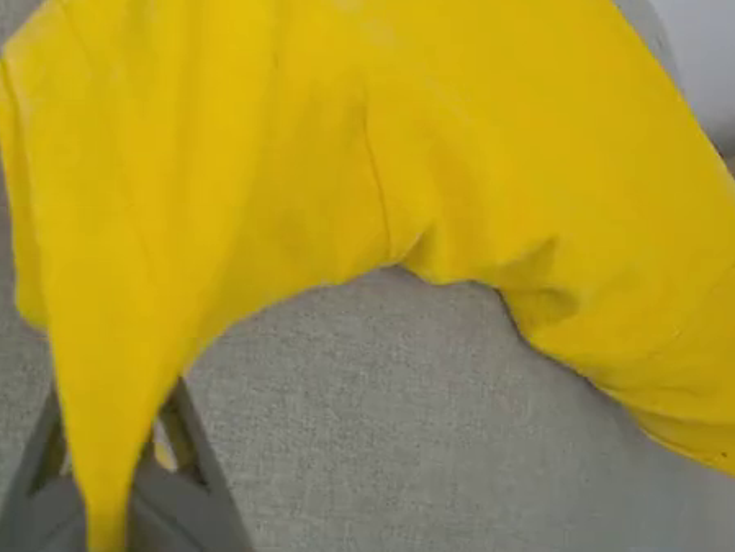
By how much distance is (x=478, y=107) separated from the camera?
258 mm

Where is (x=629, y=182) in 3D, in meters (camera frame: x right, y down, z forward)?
(0.092, -0.035, 0.330)

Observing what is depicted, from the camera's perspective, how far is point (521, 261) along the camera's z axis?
0.287 meters

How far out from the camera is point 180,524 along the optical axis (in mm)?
71

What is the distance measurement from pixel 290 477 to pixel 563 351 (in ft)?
0.496

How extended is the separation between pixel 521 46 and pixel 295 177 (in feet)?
0.426

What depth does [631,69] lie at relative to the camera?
0.351 m

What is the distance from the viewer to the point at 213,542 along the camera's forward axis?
70 millimetres

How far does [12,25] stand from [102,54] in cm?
3.0

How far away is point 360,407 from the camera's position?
0.255m

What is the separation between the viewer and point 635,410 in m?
0.410

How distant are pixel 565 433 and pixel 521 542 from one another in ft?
0.180

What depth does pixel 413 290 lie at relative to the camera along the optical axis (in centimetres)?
28.3

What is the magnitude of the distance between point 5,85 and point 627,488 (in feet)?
1.161

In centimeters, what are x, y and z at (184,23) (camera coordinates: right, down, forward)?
(-3.7, -5.2, 16.3)

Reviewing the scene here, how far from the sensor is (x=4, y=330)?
0.155m

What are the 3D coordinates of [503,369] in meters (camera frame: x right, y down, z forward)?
(0.048, 0.035, 0.326)
